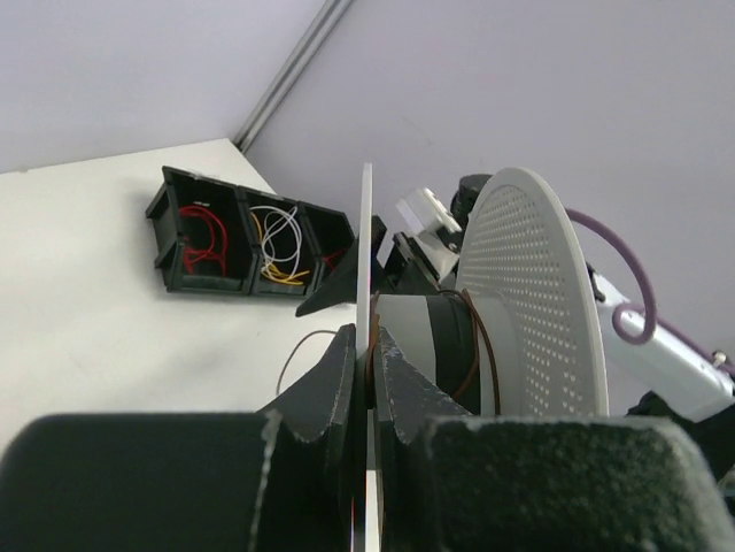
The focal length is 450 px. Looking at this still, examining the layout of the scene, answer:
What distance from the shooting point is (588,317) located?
15.0cm

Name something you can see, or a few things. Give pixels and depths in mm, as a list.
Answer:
- black compartmented box (167,236): 616 mm

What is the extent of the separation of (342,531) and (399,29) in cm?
82.2

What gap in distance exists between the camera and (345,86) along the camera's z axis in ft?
2.70

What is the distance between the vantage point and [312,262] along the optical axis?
74.5cm

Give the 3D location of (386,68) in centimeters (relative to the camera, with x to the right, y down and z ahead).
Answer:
(2.8, -37.4, 78.2)

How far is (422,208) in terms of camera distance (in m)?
0.35

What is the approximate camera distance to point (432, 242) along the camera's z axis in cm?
35.5

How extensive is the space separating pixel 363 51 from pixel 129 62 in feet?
1.28

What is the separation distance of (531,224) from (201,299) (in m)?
0.56

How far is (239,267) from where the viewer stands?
67.2 centimetres

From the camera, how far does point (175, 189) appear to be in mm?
653

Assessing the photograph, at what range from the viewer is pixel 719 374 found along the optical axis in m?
0.46

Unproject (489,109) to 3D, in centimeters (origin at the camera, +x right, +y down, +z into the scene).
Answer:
(19.7, -28.6, 74.1)

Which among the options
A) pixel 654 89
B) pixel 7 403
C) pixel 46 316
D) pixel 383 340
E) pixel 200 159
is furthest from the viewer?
pixel 200 159

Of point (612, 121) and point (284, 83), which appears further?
point (284, 83)

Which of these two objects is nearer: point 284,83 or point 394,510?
point 394,510

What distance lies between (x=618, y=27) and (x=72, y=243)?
31.15 inches
